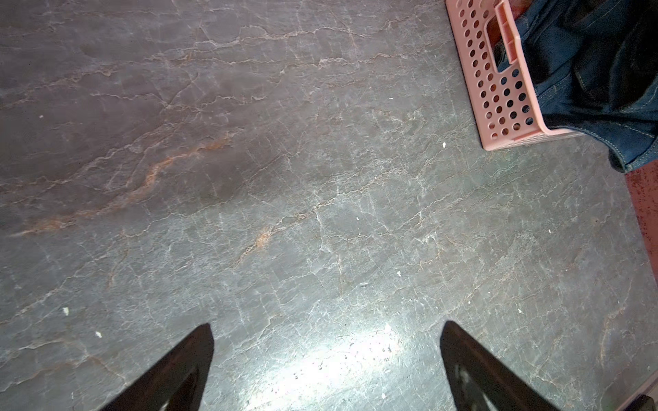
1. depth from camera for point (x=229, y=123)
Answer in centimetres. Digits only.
23.9
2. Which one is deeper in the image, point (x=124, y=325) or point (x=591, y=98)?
point (x=591, y=98)
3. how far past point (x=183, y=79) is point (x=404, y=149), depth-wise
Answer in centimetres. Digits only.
7.4
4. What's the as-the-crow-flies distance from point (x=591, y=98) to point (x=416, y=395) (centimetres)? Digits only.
41.2
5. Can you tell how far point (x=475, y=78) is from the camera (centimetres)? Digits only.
34.2
